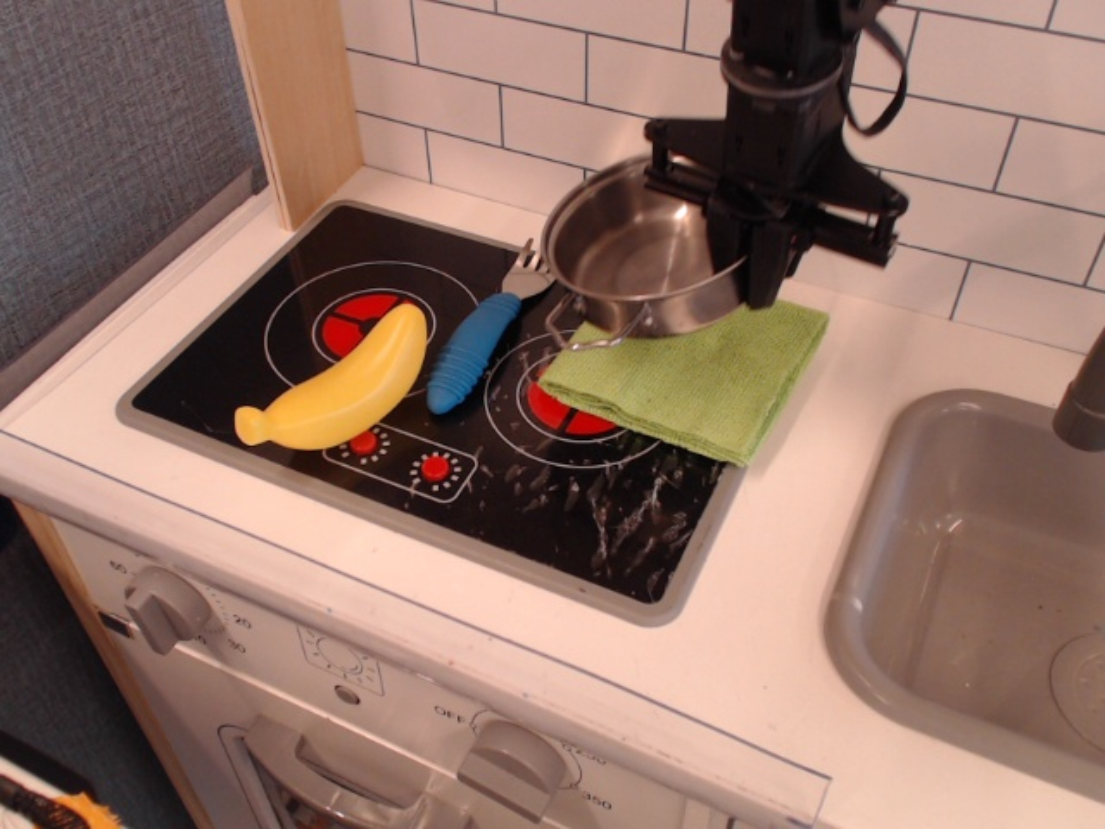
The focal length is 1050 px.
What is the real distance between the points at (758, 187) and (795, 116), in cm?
3.4
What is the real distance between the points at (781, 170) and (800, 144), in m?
0.013
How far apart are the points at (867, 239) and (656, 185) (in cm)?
8.7
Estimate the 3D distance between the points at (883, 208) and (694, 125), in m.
0.080
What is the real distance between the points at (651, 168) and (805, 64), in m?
0.092
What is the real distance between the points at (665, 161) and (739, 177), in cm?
4.1
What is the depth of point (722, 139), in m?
0.396
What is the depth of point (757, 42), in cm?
33.9
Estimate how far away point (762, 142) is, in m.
0.367
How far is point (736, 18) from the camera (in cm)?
33.8
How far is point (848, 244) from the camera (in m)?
0.389
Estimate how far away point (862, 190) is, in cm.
37.3
